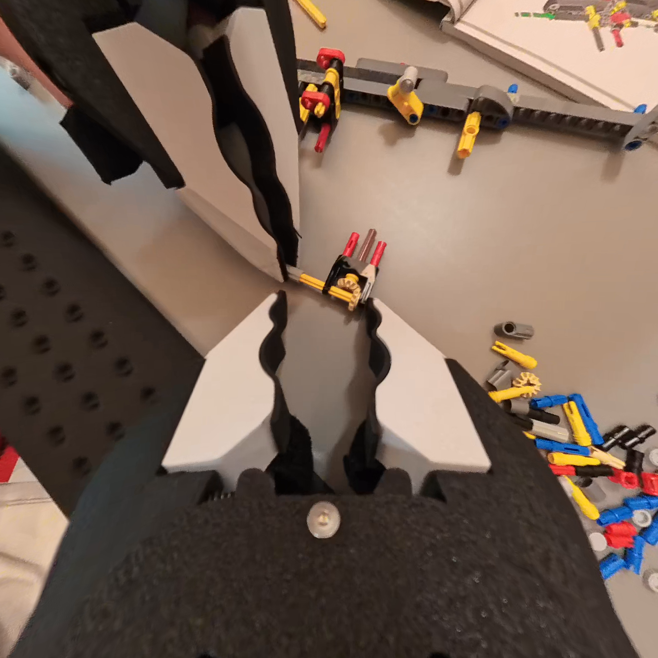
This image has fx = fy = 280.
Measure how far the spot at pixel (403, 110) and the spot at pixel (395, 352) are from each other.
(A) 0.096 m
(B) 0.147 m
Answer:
B
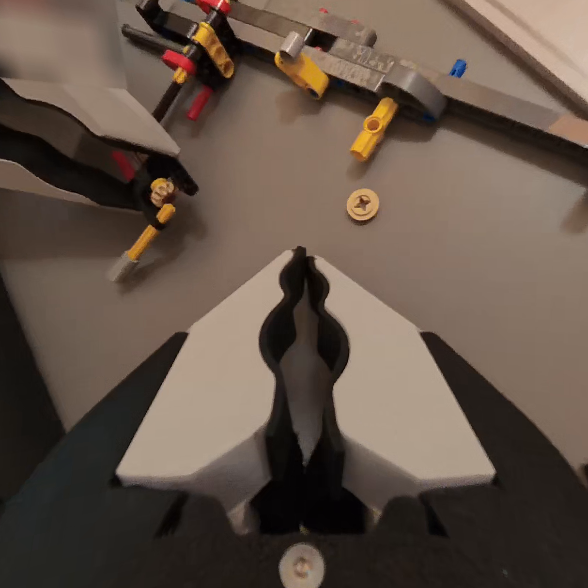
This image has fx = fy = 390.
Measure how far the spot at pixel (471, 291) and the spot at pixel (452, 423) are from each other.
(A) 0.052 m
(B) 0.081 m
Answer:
B
